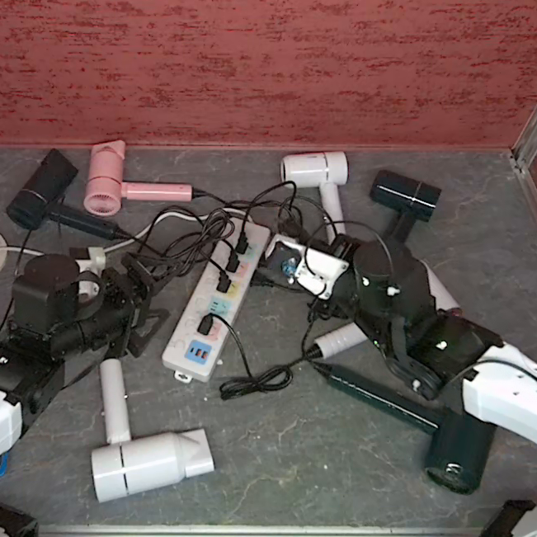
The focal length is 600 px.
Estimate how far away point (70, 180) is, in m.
1.15
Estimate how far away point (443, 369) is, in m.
0.56
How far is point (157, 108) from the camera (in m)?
1.18
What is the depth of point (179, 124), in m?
1.23
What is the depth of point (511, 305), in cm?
101.2
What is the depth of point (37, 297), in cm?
59.3
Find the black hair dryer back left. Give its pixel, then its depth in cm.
(29, 208), 107.1 cm
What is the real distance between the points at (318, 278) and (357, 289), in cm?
6.9
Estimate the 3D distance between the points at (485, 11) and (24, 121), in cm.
88.5
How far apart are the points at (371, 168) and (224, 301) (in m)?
0.44
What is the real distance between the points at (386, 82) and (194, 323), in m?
0.58
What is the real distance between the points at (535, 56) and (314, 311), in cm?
71.9
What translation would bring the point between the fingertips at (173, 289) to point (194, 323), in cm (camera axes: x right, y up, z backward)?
2.2, -7.6, -15.8
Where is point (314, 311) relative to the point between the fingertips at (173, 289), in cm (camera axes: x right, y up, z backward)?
17.5, -1.6, 7.2
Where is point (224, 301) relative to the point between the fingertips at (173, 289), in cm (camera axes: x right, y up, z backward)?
7.1, -4.5, -18.8
